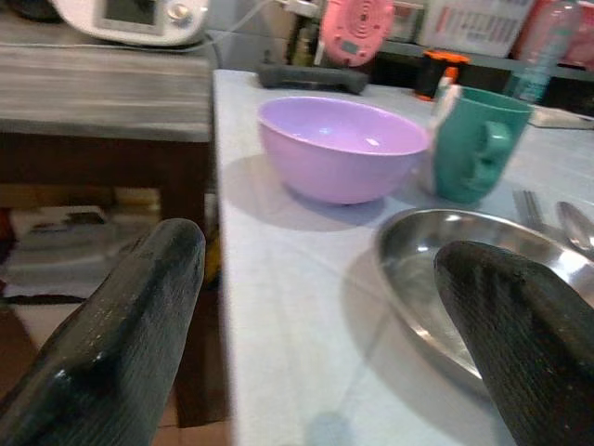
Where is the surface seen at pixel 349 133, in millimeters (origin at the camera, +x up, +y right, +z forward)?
(85, 48, 367)

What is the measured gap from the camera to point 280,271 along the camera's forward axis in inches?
9.38

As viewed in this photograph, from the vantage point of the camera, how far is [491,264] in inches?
3.20

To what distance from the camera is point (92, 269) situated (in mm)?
837

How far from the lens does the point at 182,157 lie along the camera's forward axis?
1.459ft

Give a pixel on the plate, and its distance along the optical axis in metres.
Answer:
[418,269], 0.249 metres

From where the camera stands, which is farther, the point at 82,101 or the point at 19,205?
the point at 19,205

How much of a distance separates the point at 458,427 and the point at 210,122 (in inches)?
15.96

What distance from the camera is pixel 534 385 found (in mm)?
65

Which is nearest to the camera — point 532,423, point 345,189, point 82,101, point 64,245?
point 532,423

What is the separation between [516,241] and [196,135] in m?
0.334

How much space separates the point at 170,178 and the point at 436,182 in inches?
12.13

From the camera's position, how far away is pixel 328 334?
0.201 meters

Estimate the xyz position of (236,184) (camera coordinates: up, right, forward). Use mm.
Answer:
(31, -55, 328)

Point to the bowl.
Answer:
(339, 143)

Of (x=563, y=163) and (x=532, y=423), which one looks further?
(x=563, y=163)

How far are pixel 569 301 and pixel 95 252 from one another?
0.956 meters

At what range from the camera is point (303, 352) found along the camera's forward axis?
189mm

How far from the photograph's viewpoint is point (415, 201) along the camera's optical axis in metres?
0.346
